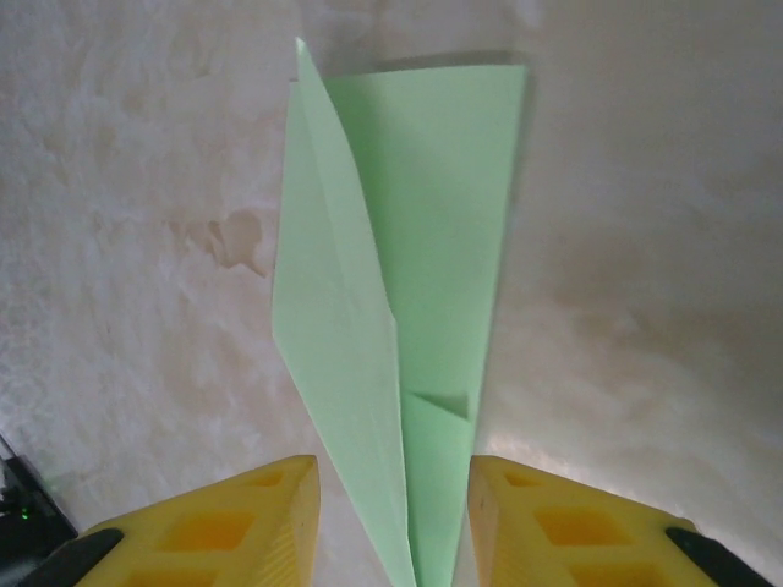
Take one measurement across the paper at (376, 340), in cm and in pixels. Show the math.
True span ≈ 15.6 cm
Opposite edges: (356, 509), (409, 71)
Apparent span = √((409 − 356)² + (509 − 71)²) = 441 px
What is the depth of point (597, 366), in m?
0.123
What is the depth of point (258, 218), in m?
0.201
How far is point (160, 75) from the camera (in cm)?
23.6
